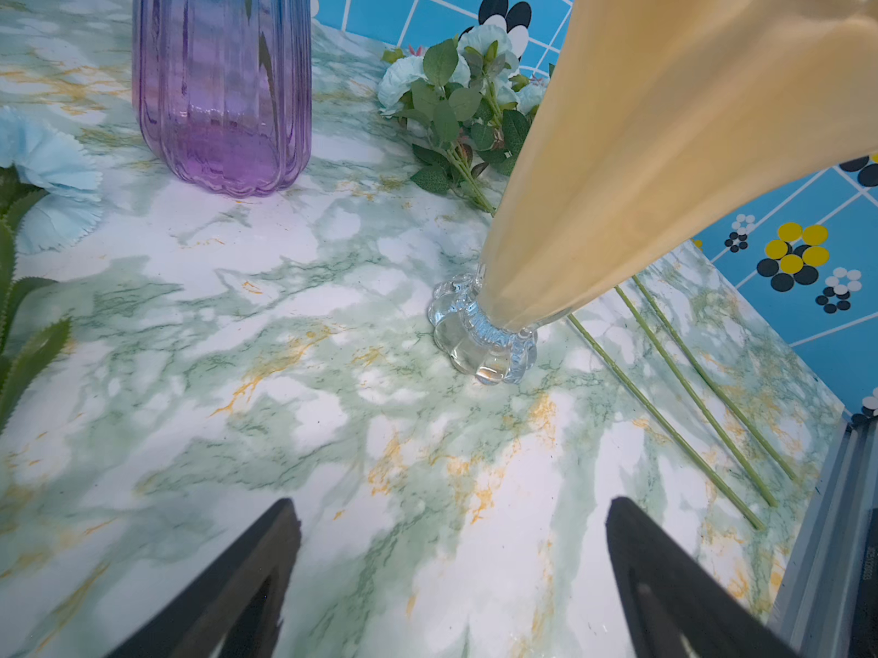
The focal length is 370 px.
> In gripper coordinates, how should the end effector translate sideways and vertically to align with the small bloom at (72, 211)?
0.199 meters to the left and 0.043 meters up
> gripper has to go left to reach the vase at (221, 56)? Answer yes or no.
Yes
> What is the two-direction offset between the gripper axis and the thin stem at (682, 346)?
0.263 meters to the right and 0.132 meters down
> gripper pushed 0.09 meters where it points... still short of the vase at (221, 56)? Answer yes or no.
Yes
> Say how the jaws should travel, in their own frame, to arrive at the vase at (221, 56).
0.130 meters to the left, 0.114 meters up and 0.189 meters forward
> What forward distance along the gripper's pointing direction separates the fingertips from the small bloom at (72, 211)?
0.134 meters
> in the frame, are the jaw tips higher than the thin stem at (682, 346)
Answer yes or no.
No
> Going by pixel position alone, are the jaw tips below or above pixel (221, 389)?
Below
